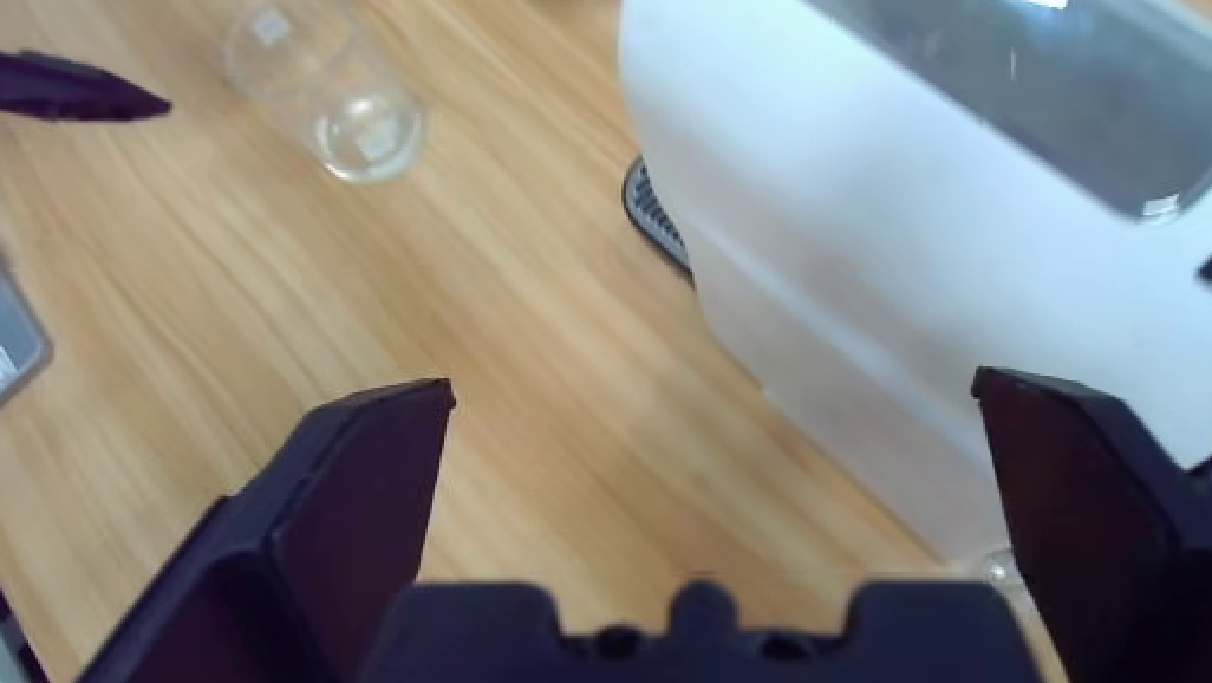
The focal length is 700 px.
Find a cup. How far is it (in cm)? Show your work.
Pixel: (327, 86)
Endpoints: (280, 131), (381, 39)
Span in pixels = sqrt((381 - 280)^2 + (131 - 39)^2) = 137 px
True span: about 8.9 cm
Depth = focal length * true span / span in pixels = 700 * 8.9 / 137 = 45.5 cm
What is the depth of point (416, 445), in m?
0.11
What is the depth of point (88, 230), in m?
0.44
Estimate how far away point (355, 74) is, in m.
0.45
